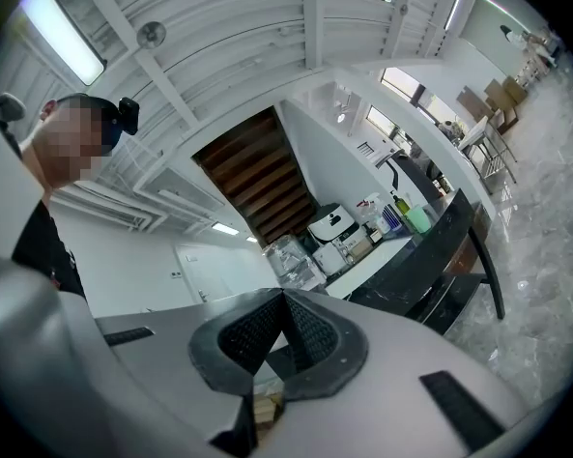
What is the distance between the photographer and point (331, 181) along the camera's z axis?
1912mm

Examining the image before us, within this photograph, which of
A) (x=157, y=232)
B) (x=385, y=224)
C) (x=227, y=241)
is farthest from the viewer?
(x=227, y=241)

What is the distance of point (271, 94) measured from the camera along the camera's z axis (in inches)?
50.59

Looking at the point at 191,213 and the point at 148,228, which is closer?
the point at 148,228

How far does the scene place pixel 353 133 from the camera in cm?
713.9

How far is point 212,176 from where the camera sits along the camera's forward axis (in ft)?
5.867

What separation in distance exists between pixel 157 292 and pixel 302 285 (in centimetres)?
190.8

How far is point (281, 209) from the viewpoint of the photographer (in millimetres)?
2701

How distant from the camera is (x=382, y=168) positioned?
1421 mm

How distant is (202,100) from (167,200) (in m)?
1.381

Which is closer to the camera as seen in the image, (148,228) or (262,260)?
(148,228)

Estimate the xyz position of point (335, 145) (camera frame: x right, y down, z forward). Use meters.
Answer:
(0.516, -0.855, 1.327)

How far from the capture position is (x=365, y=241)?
0.876 metres

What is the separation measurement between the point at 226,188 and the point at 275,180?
0.780 meters

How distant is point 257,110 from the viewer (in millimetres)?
1396

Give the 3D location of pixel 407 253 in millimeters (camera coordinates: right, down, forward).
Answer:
(410, 90, 417)

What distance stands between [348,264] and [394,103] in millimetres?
1779
